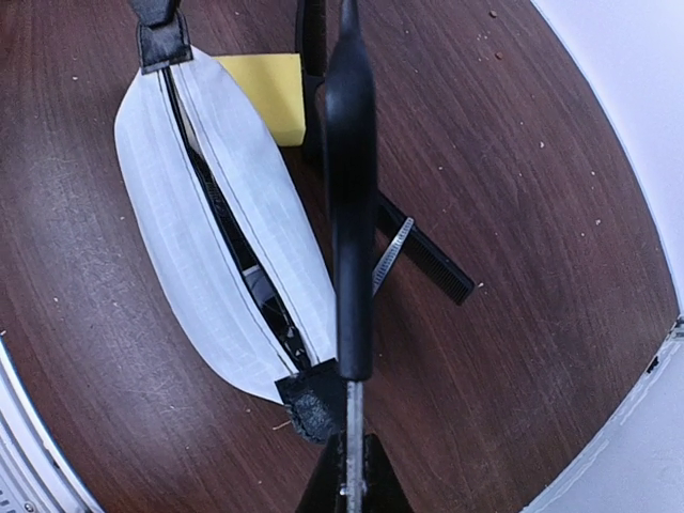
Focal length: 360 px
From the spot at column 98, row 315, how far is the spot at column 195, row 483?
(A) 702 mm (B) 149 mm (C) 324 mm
B
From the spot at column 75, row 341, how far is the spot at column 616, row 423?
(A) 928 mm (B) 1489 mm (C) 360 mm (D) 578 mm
D
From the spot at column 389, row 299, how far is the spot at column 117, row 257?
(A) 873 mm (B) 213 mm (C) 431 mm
B
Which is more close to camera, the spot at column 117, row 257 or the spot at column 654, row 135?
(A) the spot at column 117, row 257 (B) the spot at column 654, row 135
A
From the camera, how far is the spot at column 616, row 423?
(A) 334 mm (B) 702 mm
A
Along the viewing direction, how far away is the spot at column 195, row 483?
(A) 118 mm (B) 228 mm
B
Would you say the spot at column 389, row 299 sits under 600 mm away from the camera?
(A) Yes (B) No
A
